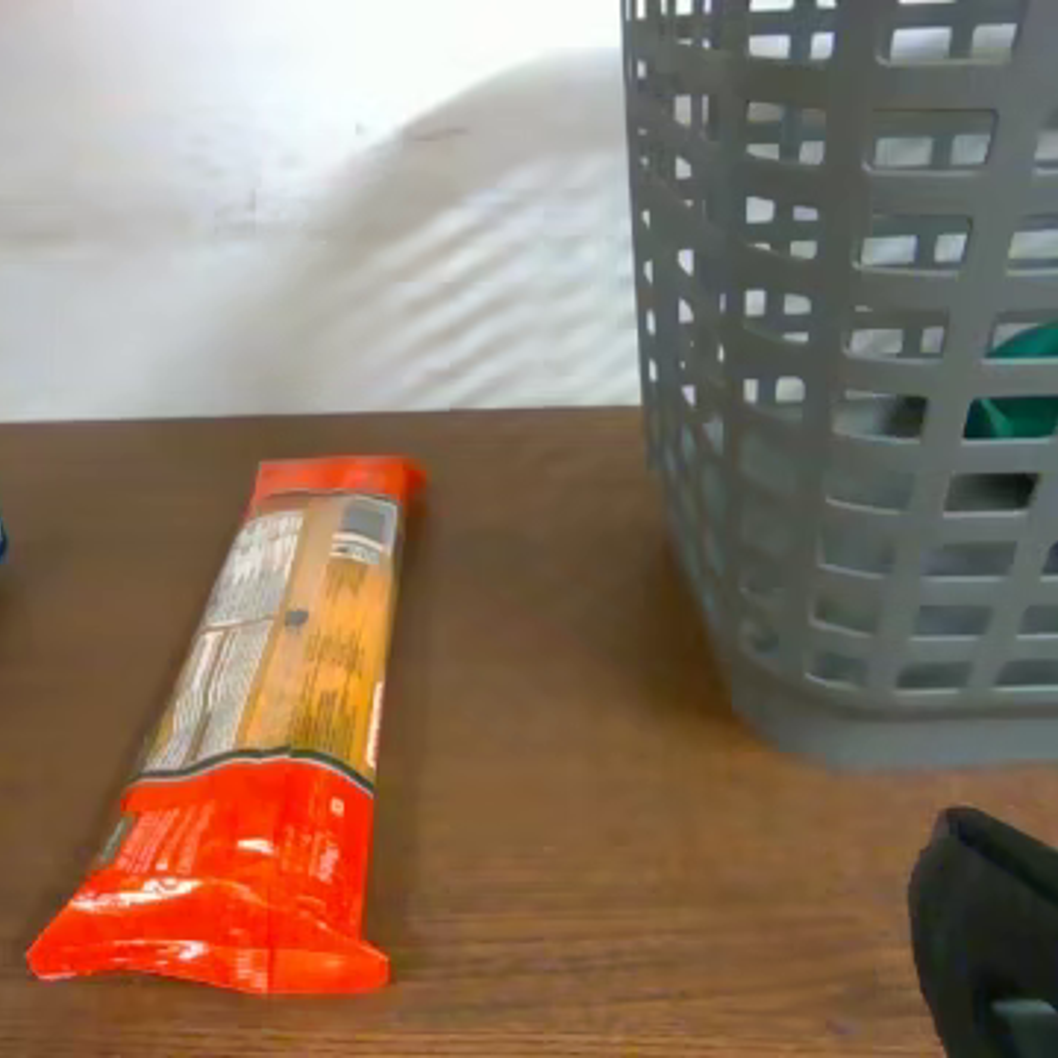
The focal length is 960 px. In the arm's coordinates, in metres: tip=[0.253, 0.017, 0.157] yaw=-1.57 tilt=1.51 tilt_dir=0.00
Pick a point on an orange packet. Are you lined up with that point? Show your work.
Orange packet: pixel (218, 900)
Going straight down, the gripper lands: below the picture
Gap right in the picture ≈ -0.069 m
Gap up in the picture ≈ 0.110 m
Picture right, in the arm's axes = (cos(yaw), sin(yaw)) = (cos(-1.57), sin(-1.57)) = (0.001, -1.000)
Picture up, in the arm's axes = (-sin(yaw), cos(yaw)) = (1.000, 0.001)
Move = gap right · picture right + gap up · picture up = -0.069 · (0.001, -1.000) + 0.110 · (1.000, 0.001) = (0.110, 0.069) m
New position = tip + move = (0.253, 0.017) + (0.110, 0.069) = (0.363, 0.086) m
Distance to move = √(0.110² + 0.069²) = 0.130 m
Lined up (within 0.02 m)? 0.130 ≥ 0.02, so no
